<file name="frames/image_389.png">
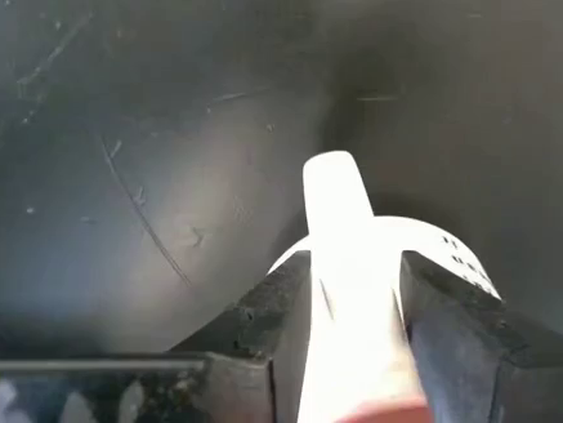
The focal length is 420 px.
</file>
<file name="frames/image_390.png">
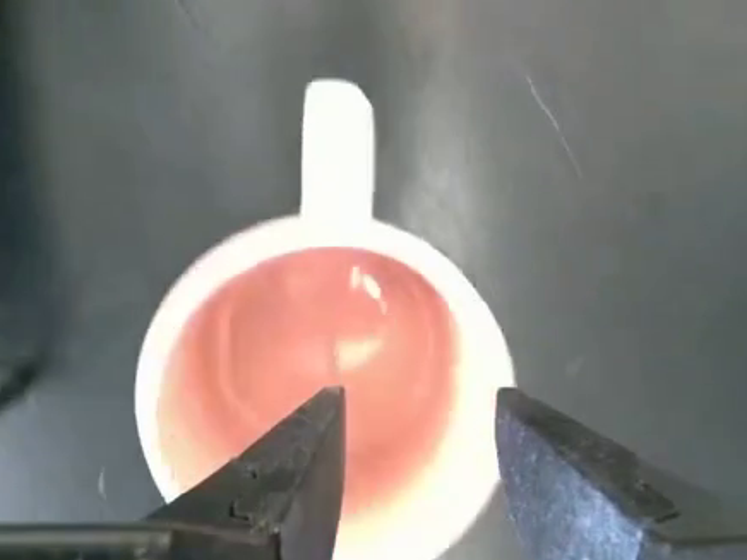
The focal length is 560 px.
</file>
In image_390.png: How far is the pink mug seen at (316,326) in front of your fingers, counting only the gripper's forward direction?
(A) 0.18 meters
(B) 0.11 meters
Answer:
B
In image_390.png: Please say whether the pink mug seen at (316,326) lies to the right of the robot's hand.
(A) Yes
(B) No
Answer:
B
